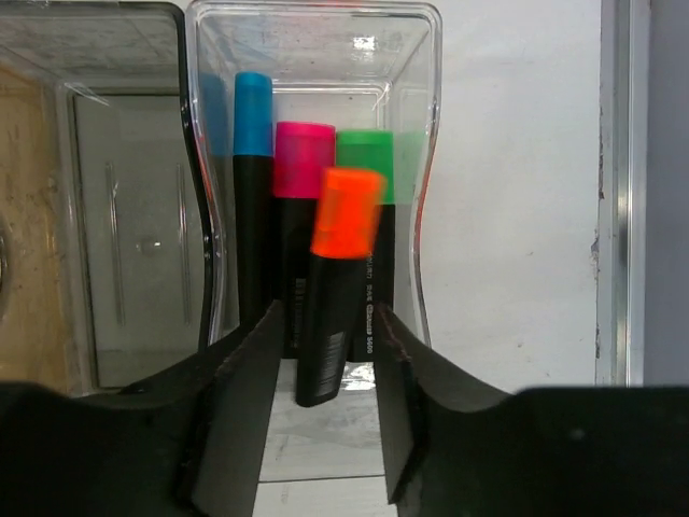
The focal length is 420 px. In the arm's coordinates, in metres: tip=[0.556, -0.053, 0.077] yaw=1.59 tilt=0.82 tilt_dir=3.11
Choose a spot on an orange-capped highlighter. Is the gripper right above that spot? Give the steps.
Orange-capped highlighter: at (336, 292)
Going straight down, the gripper lands at: (326, 299)
Error right in the image ≈ 0.004 m
Error up in the image ≈ 0.003 m
Image right, in the arm's axes = (cos(yaw), sin(yaw)) = (cos(1.59), sin(1.59)) = (-0.019, 1.000)
Image up, in the arm's axes = (-sin(yaw), cos(yaw)) = (-1.000, -0.019)
Move = error right · image right + error up · image up = 0.004 · (-0.019, 1.000) + 0.003 · (-1.000, -0.019) = (-0.003, 0.004) m
Target = tip + move = (0.556, -0.053) + (-0.003, 0.004) = (0.553, -0.049) m
Length of the move = √((-0.003)² + 0.004²) = 0.005 m
Lined up (within 0.02 m)? 0.005 < 0.02, so yes
